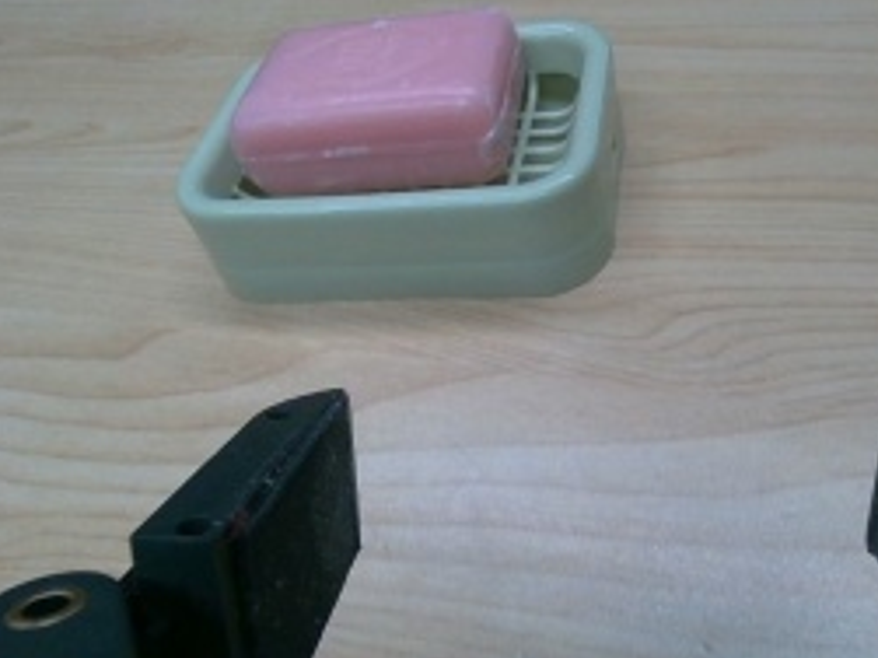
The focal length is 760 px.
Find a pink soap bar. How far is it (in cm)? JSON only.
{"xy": [379, 103], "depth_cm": 20.2}
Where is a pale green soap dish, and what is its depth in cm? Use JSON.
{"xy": [508, 239], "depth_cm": 19.7}
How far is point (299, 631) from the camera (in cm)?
7.8
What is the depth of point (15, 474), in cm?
20.5
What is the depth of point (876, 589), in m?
0.153
